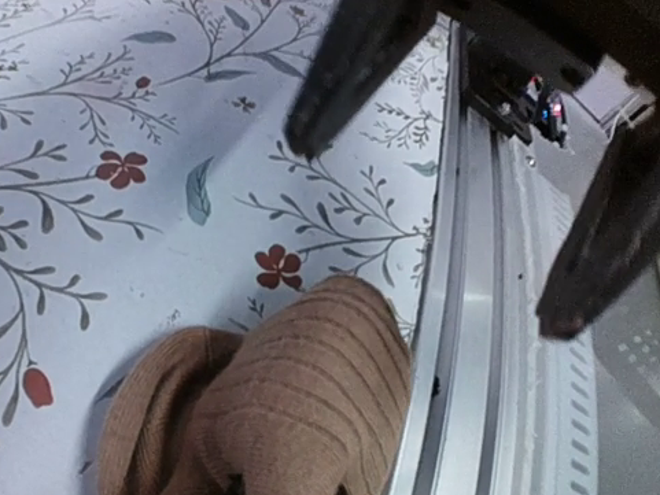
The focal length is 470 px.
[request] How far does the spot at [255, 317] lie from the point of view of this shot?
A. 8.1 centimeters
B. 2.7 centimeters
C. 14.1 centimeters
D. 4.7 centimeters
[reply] C
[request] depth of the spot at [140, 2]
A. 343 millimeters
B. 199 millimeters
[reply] B
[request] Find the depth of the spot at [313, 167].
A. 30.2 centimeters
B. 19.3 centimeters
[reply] B
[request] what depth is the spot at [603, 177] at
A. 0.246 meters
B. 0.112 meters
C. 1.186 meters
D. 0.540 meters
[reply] B
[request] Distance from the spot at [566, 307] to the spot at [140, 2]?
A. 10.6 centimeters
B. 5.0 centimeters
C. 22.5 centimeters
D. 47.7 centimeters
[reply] C
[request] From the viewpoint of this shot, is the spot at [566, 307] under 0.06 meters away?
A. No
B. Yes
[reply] A
